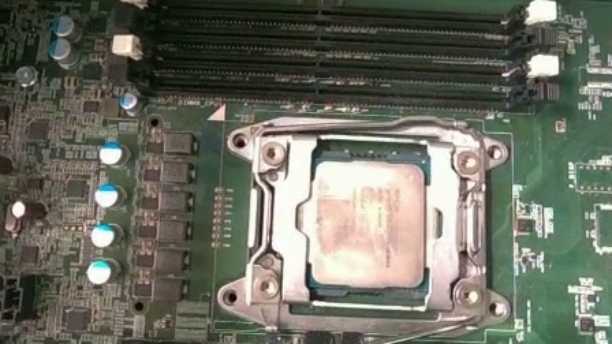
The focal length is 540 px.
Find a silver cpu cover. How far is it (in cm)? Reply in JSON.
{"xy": [366, 223], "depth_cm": 18.8}
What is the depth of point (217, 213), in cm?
19.5
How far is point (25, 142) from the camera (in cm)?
19.9
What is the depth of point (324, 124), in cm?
19.6
